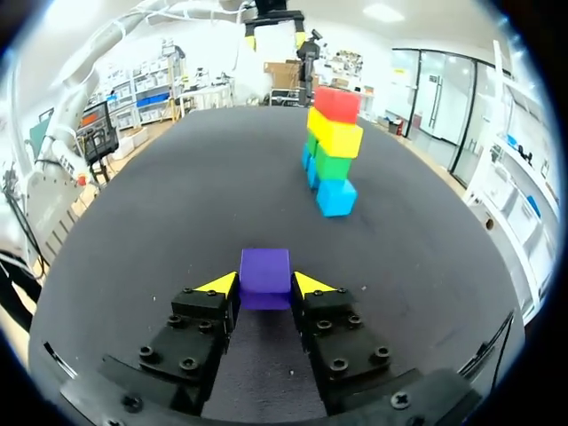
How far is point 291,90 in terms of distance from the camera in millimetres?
3195

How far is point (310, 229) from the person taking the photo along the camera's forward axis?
17.7cm

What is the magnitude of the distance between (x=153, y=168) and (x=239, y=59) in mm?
4122

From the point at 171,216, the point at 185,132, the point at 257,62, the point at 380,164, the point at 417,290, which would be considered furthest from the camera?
the point at 257,62

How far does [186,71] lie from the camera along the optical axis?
297.6cm

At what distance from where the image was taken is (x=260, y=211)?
0.638 ft

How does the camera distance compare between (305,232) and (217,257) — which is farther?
(305,232)

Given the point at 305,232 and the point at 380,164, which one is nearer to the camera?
the point at 305,232

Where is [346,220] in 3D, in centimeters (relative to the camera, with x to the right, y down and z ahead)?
(7.9, 1.5, 18.8)

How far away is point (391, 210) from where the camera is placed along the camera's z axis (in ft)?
0.662

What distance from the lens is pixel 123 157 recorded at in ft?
6.875

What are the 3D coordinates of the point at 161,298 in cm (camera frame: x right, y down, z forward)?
(-8.5, 7.1, 11.4)

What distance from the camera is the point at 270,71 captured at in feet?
10.314

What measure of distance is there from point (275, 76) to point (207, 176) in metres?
3.910

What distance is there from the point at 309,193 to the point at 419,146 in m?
4.520

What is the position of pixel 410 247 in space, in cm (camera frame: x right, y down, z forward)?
(14.8, 4.4, 15.7)

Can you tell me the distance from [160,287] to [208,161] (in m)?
0.209

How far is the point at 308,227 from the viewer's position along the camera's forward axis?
179mm

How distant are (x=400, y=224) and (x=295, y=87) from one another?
3.931 m

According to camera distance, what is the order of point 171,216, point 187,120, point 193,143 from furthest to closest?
point 187,120 > point 193,143 > point 171,216

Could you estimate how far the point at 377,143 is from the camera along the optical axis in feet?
1.300

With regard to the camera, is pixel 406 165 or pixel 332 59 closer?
pixel 406 165

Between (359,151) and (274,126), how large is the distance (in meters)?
0.209
